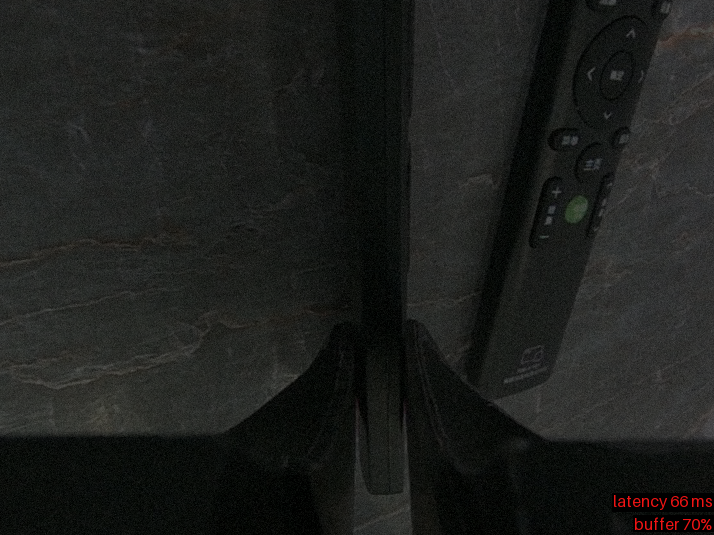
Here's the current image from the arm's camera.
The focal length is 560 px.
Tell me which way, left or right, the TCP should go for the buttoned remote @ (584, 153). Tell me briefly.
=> Right, that's it.
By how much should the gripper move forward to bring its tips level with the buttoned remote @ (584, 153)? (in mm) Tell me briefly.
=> Around 46 millimeters forward.
